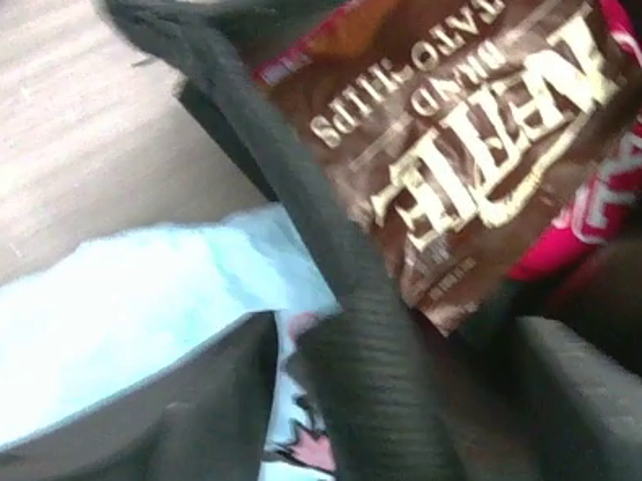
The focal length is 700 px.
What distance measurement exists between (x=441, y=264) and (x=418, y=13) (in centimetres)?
11.8

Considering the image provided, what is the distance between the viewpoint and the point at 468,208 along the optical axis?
0.313 metres

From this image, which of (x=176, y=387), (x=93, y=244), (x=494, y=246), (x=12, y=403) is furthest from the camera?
(x=93, y=244)

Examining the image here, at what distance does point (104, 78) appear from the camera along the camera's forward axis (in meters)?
0.408

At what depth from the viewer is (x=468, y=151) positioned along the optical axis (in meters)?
0.315

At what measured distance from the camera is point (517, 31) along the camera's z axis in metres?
0.316

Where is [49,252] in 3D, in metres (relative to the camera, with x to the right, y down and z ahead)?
(-0.136, 0.006, 0.377)

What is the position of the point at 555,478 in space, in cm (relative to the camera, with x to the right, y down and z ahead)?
(3.9, 4.0, 11.3)

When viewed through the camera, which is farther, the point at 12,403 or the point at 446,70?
the point at 12,403

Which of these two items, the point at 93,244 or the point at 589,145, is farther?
the point at 93,244

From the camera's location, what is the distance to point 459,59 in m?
0.318

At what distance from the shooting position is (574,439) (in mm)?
100

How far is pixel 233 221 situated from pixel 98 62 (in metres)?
0.120

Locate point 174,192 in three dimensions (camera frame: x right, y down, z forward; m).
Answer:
(-0.078, -0.026, 0.398)

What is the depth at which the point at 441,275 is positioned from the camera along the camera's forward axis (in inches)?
12.40

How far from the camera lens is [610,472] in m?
0.082

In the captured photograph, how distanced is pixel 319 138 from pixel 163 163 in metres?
0.111

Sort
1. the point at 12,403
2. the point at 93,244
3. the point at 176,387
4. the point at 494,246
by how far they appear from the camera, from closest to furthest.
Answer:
the point at 176,387 → the point at 494,246 → the point at 12,403 → the point at 93,244

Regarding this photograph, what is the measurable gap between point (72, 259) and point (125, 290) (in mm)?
32

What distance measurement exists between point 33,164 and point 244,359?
304 millimetres

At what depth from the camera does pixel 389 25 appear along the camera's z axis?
32.9 cm

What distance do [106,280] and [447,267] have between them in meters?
0.177
